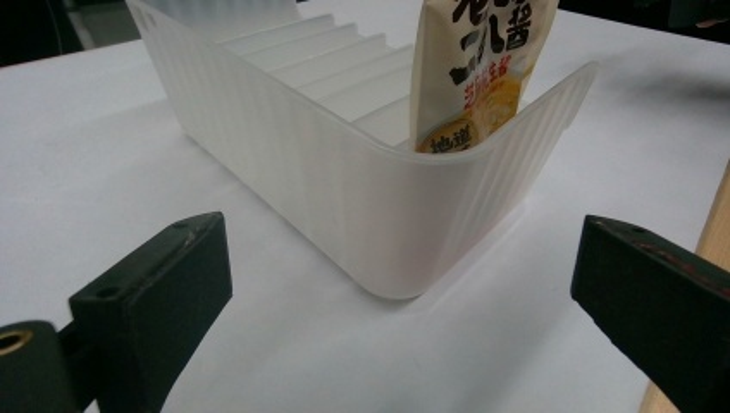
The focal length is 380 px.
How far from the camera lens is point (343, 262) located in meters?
0.18

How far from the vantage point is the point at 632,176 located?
0.26 meters

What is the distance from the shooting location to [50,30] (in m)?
1.25

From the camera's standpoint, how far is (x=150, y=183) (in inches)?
9.14

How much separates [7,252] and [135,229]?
0.06 m

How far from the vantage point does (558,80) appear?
1.195ft

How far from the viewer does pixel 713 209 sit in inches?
9.25

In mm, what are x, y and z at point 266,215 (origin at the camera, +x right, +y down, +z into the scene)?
(-57, 5, 215)

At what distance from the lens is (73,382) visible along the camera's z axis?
54mm

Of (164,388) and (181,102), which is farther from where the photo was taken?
(181,102)

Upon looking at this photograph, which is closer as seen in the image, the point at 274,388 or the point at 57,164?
the point at 274,388

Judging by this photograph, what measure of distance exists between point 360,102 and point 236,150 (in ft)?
0.27

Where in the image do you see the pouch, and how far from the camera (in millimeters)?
(469, 78), 134 millimeters

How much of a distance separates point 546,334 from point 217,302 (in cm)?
14.5

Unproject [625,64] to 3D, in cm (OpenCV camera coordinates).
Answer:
(28.2, -15.4, 40.1)

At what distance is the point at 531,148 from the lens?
6.58 inches

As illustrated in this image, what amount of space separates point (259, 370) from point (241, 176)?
115mm

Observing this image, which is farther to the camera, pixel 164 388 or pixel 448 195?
pixel 448 195
